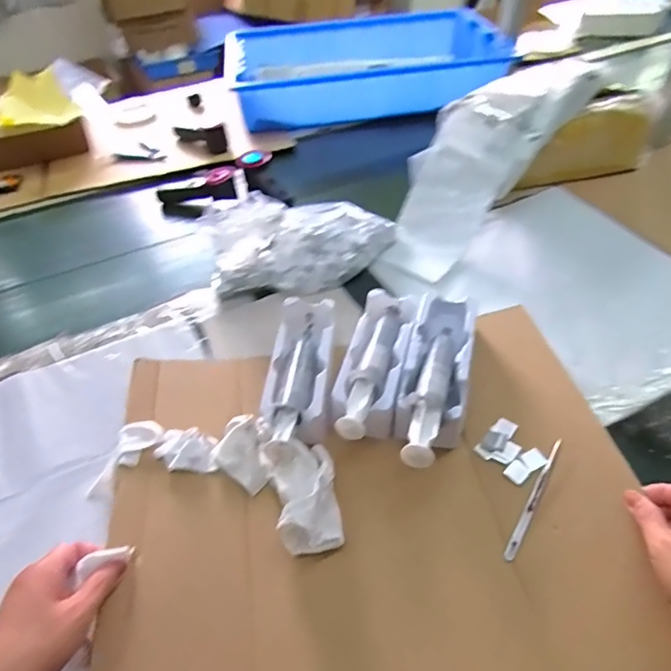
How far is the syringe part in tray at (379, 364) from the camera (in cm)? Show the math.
Edges: (382, 289), (350, 440)
Physical size ≈ 18.2 cm
Size in pixels = √((382 − 350)² + (440 − 289)²) = 154 px
Focal length ≈ 500 px
Depth = focal length × physical size / size in pixels = 500 × 18.2 / 154 = 59.1 cm
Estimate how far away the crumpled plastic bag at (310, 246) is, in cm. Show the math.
Edges: (213, 247), (394, 238)
Physical size ≈ 27.2 cm
Size in pixels = √((394 − 213)² + (247 − 238)²) = 181 px
Depth = focal length × physical size / size in pixels = 500 × 27.2 / 181 = 75.1 cm
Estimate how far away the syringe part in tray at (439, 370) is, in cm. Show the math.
Edges: (445, 299), (420, 468)
Physical size ≈ 19.1 cm
Size in pixels = √((445 − 420)² + (468 − 299)²) = 171 px
Depth = focal length × physical size / size in pixels = 500 × 19.1 / 171 = 55.8 cm
